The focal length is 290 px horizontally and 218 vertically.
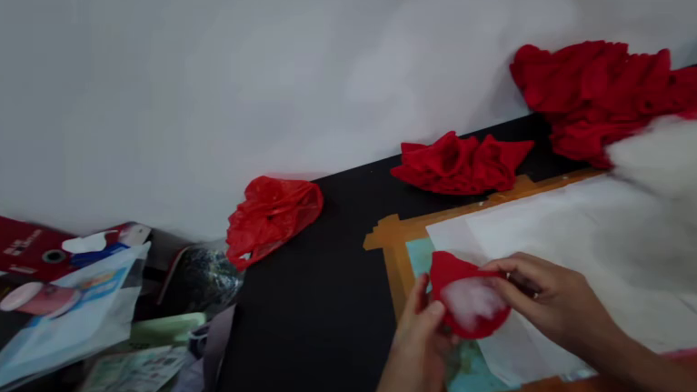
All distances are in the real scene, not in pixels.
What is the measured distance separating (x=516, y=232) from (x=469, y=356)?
0.216 m

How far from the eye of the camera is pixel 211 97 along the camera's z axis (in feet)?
2.162

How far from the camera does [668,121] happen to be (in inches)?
12.72

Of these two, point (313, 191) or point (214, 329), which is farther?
point (313, 191)

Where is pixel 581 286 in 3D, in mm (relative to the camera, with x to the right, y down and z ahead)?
(200, 105, 230)

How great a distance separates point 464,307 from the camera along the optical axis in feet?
0.955

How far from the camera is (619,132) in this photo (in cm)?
36.1

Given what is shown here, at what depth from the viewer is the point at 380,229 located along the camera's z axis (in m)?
0.539

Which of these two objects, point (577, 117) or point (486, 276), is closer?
point (486, 276)

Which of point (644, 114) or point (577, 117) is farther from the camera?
point (577, 117)

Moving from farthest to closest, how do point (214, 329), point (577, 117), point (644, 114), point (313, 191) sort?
point (313, 191), point (214, 329), point (577, 117), point (644, 114)

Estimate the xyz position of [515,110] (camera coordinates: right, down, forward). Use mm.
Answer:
(366, -247, 562)

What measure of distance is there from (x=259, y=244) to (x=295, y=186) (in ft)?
0.558

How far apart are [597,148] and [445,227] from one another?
0.287m

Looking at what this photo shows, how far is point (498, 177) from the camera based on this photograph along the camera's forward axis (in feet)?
1.499

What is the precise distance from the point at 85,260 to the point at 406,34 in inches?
40.10

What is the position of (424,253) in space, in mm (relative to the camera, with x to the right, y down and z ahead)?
(124, 123, 462)

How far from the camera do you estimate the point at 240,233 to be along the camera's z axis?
670 mm

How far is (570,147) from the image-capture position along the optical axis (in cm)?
41.3

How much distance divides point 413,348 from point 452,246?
0.724 feet

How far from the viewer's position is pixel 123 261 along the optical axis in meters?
0.802

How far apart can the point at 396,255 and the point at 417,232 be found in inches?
2.45

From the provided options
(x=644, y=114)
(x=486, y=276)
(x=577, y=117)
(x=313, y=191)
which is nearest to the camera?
(x=486, y=276)
